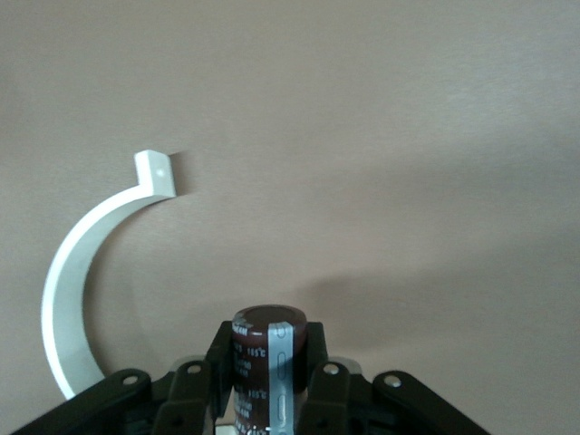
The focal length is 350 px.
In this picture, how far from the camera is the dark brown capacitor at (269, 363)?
0.124 metres.
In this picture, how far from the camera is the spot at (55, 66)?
0.211 metres.
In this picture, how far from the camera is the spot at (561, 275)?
0.195 metres.
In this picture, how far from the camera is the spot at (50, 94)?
0.213 metres.
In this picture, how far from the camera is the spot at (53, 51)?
0.211 metres.
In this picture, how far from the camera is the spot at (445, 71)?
0.191 metres.
